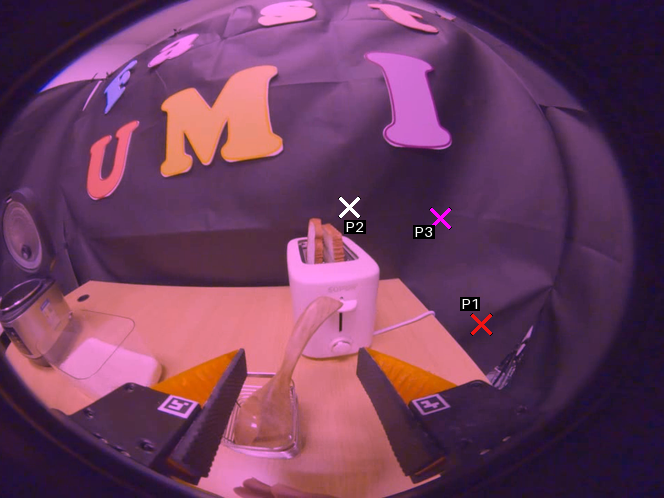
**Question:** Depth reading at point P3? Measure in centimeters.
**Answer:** around 47.6 cm

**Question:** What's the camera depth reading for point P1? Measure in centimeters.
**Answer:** around 48.5 cm

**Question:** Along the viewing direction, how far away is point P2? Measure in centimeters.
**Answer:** around 46.5 cm

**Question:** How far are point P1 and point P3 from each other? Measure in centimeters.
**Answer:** around 33.4 cm

